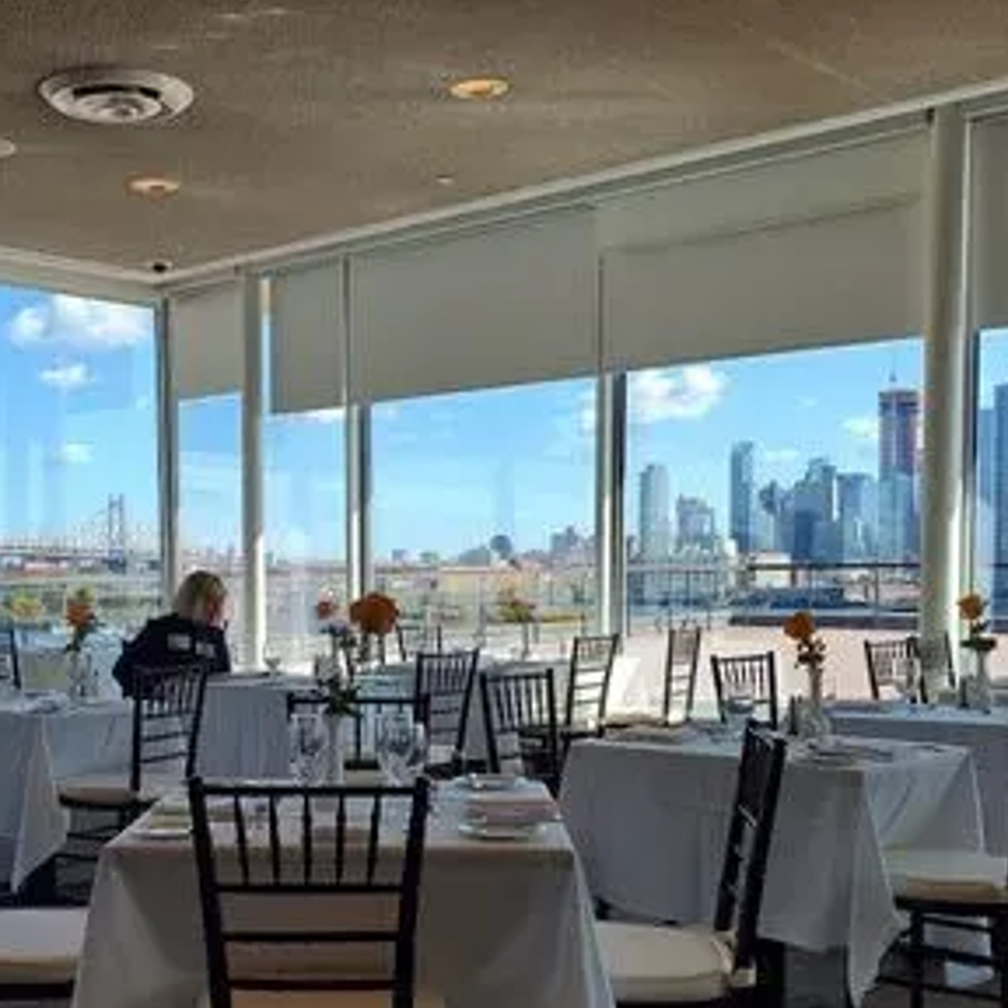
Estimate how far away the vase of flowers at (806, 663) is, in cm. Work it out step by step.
Opposite edges: (802, 609), (812, 736)
Real span ≈ 38.6 cm
Span in pixels = √((812 - 802)² + (736 - 609)²) = 127 px
Focal length ≈ 1490 px
Distance from the camera = focal length × real span / span in pixels = 1490 × 38.6 / 127 = 452.9 cm
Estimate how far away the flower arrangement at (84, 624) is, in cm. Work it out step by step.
Opposite edges: (78, 588), (78, 652)
Real span ≈ 26.4 cm
Span in pixels = 652 - 588 = 64 px
Distance from the camera = focal length × real span / span in pixels = 1490 × 26.4 / 64 = 614.6 cm
